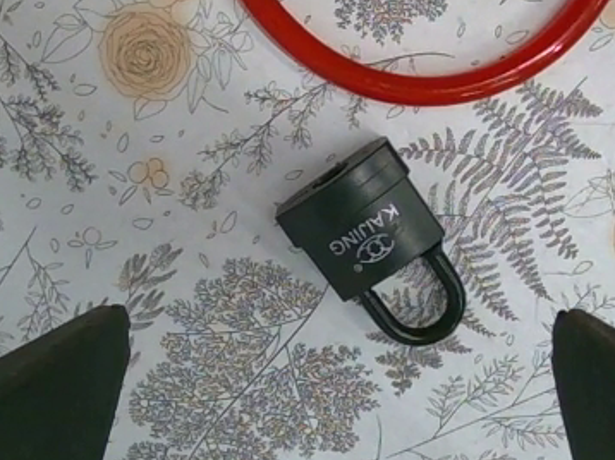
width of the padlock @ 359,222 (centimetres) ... 5.1
